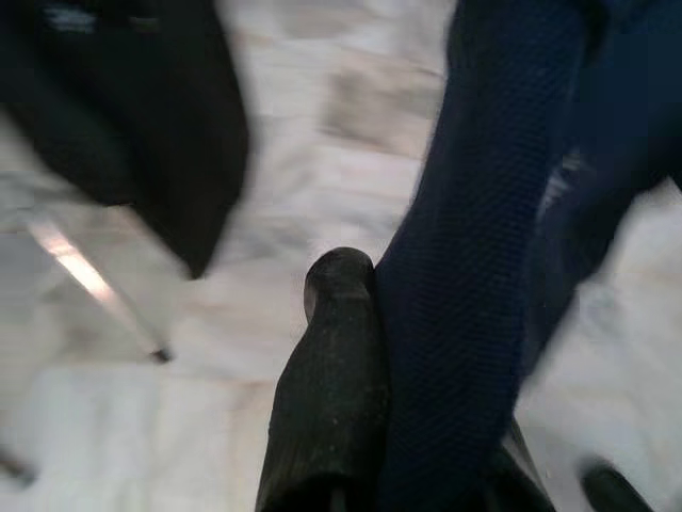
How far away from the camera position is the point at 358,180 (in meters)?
0.97

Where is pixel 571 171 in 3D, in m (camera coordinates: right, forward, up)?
(0.060, 0.112, 0.023)

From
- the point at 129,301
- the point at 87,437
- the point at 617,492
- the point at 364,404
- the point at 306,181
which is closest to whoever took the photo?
the point at 364,404

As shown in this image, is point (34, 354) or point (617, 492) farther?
point (34, 354)

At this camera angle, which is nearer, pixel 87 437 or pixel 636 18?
pixel 636 18

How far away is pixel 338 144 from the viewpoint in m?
1.03

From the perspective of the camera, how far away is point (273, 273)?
34.72 inches

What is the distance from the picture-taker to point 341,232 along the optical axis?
91.3cm

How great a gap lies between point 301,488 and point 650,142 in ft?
0.42

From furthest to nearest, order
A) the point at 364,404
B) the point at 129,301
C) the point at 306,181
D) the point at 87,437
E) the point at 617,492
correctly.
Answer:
the point at 306,181 > the point at 129,301 > the point at 87,437 > the point at 617,492 > the point at 364,404

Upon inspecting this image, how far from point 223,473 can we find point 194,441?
0.258ft

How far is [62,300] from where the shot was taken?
89.3 centimetres

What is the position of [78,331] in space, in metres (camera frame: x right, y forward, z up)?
(-0.545, 0.859, -0.152)

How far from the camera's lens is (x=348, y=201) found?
3.113ft

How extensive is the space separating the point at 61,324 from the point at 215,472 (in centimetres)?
45.1

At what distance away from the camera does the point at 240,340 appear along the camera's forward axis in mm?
826

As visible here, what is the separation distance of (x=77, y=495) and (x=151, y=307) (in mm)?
349

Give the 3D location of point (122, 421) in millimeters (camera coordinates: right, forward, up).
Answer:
(-415, 783, -307)

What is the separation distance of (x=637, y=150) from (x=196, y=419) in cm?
81.4

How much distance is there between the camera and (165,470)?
74.4 cm

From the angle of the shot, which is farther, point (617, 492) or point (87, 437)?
point (87, 437)

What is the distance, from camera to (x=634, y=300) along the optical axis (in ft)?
2.70

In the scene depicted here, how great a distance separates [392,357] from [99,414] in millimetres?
913
